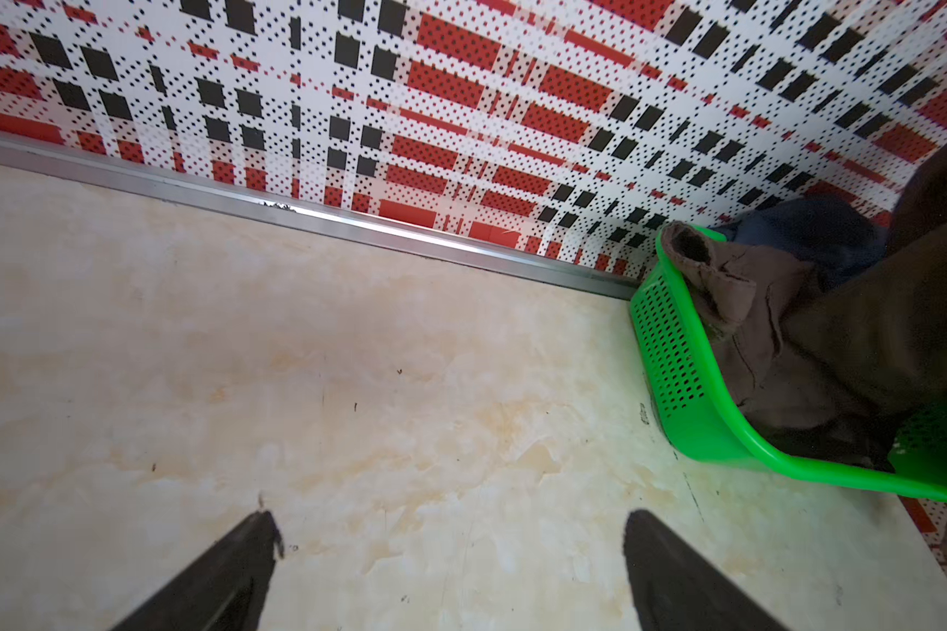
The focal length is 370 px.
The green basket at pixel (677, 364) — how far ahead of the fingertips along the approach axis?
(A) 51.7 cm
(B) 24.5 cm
(B) 24.5 cm
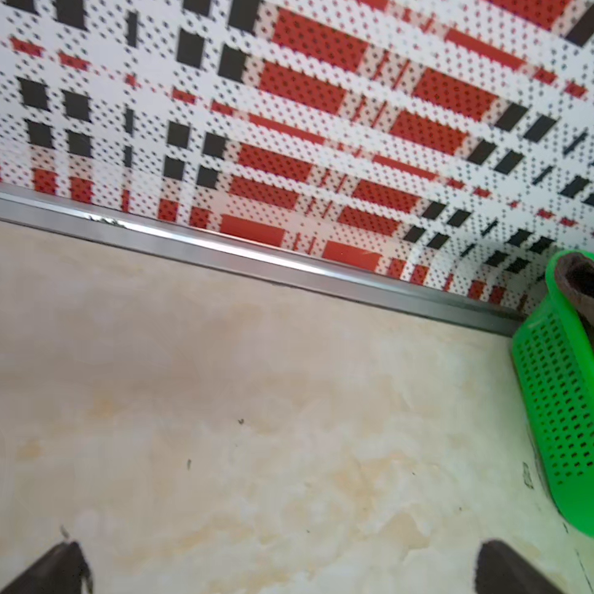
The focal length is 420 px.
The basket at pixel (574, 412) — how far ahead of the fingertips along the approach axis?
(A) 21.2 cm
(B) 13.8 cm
(A) 21.2 cm
